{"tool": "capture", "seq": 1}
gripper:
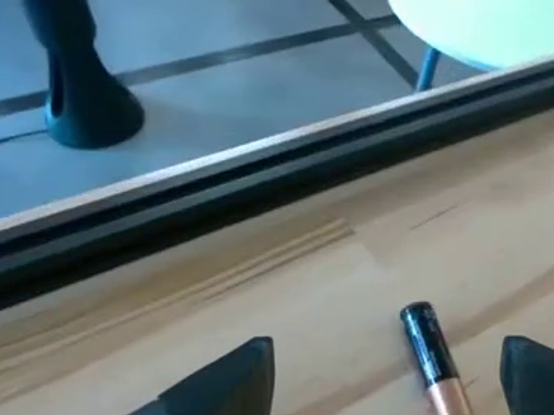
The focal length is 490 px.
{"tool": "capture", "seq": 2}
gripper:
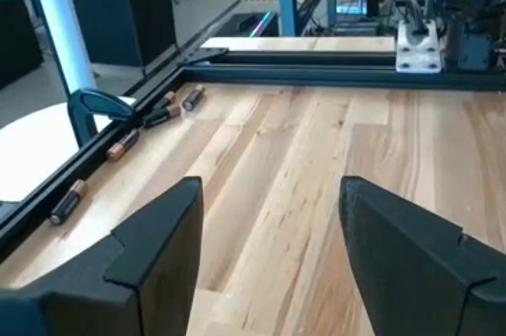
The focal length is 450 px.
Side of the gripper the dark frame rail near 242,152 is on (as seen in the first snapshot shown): left
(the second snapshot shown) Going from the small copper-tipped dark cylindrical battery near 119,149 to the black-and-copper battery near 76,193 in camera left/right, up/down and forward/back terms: 23mm left, 36mm down and 62mm back.
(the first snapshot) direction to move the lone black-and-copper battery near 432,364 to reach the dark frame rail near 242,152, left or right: left
